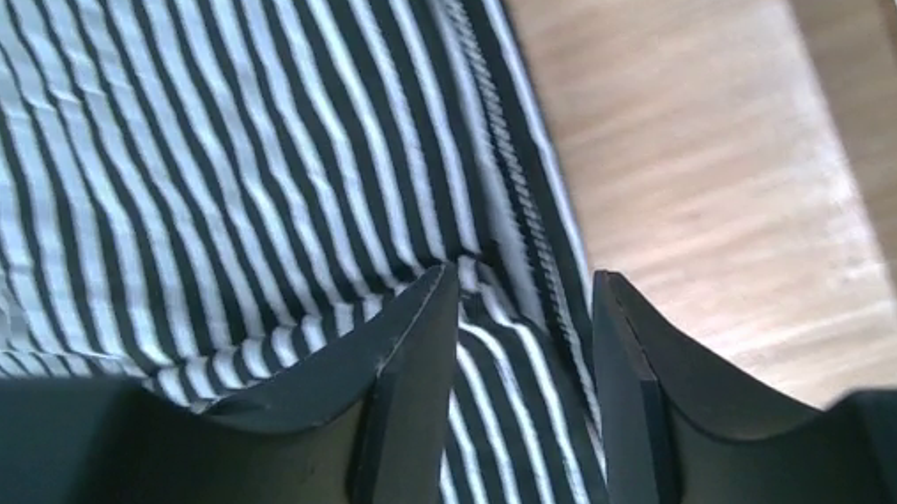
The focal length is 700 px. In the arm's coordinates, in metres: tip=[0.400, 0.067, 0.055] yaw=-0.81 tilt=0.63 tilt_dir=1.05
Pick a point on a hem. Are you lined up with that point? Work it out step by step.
Hem: at (505, 257)
Where the gripper would land if lowered straight down: (554, 229)
Error right in the image ≈ -0.014 m
Error up in the image ≈ -0.009 m
Image right, in the arm's axes = (cos(yaw), sin(yaw)) = (cos(-0.81), sin(-0.81)) = (0.689, -0.724)
Image up, in the arm's axes = (-sin(yaw), cos(yaw)) = (0.724, 0.689)
Move = error right × image right + error up × image up = -0.014 × (0.689, -0.724) + (-0.009) × (0.724, 0.689) = (-0.016, 0.004) m
Target = tip + move = (0.400, 0.067) + (-0.016, 0.004) = (0.384, 0.071) m
Length of the move = √((-0.016)² + 0.004²) = 0.016 m
Lined up (within 0.02 m)? 0.016 < 0.02, so yes
